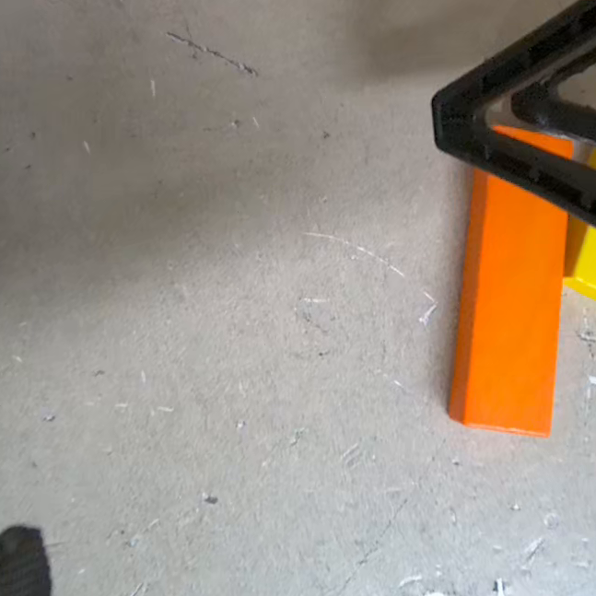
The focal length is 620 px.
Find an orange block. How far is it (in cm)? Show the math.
Location: (508, 320)
Edges: (462, 298), (559, 308)
Size in the image = sqrt((559 - 462)^2 + (308 - 298)^2) = 98 px
Actual size: about 3.1 cm
Depth = focal length * actual size / size in the image = 620 * 3.1 / 98 = 19.6 cm
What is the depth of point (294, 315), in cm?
19.5
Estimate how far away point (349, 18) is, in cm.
21.2
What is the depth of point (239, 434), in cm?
18.8
